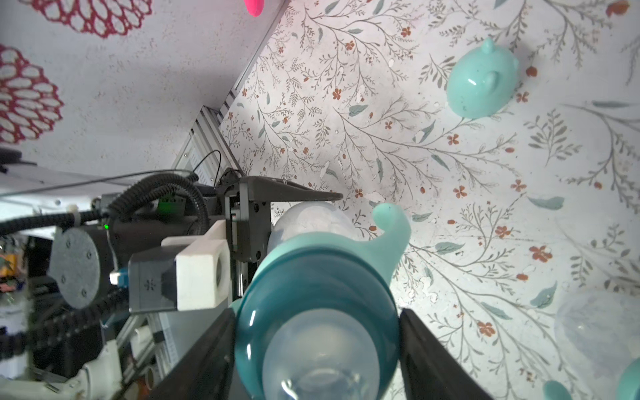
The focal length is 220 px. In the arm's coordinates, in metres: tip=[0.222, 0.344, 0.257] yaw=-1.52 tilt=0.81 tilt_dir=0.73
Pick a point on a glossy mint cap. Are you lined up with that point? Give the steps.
Glossy mint cap: pixel (483, 78)
Spot straight below the gripper: (318, 323)
Gap right in the image ≈ 0.079 m
Gap up in the image ≈ 0.181 m
Image right, in the arm's axes = (cos(yaw), sin(yaw)) = (cos(-1.52), sin(-1.52)) = (0.051, -0.999)
Image up, in the arm's axes = (-sin(yaw), cos(yaw)) = (0.999, 0.051)
Move = gap right * image right + gap up * image up = 0.079 * (0.051, -0.999) + 0.181 * (0.999, 0.051) = (0.185, -0.070) m
Target = tip + move = (0.222, 0.344) + (0.185, -0.070) = (0.407, 0.274) m
Length of the move = sqrt(0.185^2 + (-0.070)^2) = 0.198 m
Lined up (within 0.02 m)? 0.198 >= 0.02, so no
